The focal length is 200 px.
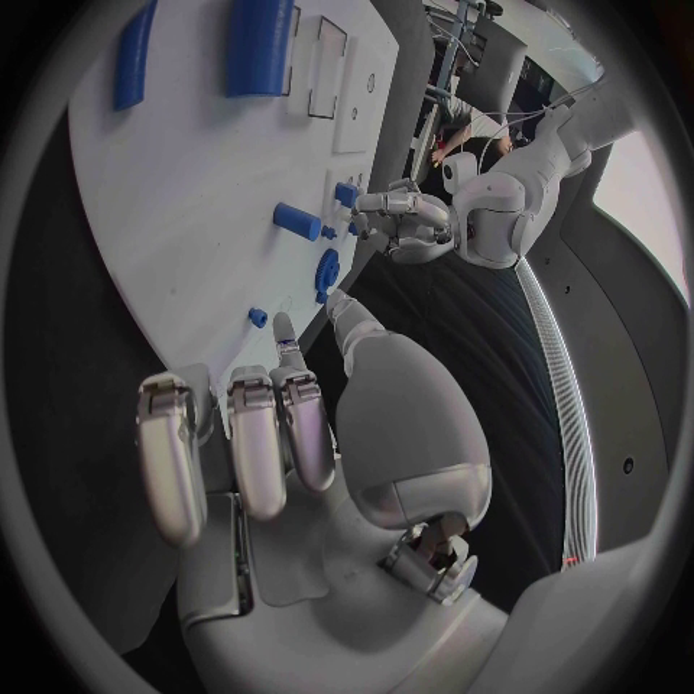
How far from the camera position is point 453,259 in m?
1.577

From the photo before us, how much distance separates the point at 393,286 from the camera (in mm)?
1088

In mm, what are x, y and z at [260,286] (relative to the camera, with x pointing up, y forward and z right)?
(44, 165, -74)

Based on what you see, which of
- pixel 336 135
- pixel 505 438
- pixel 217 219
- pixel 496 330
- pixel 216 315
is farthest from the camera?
pixel 496 330

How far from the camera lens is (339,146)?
0.590ft

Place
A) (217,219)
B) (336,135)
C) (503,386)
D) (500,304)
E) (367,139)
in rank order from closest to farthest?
(217,219) < (336,135) < (367,139) < (503,386) < (500,304)

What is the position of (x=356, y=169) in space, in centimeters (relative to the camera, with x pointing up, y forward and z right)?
(21.3, 24.5, 2.2)

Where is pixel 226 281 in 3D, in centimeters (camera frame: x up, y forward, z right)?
(3.8, 12.2, -8.3)

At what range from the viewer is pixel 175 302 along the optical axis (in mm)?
89

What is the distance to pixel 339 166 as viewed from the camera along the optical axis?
205mm

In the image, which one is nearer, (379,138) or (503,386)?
(379,138)

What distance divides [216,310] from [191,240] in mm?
48

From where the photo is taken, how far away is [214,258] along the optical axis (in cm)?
10.4

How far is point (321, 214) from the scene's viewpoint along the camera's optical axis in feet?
0.747

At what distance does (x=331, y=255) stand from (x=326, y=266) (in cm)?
2.0

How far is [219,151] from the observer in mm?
74

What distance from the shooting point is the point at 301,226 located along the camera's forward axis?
0.439 ft

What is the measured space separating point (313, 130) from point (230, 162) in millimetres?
98

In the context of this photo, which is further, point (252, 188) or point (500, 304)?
point (500, 304)

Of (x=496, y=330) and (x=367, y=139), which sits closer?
(x=367, y=139)

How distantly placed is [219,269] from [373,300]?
92.2 cm

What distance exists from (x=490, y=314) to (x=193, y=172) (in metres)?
1.713

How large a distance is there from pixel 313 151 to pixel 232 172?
0.322 ft
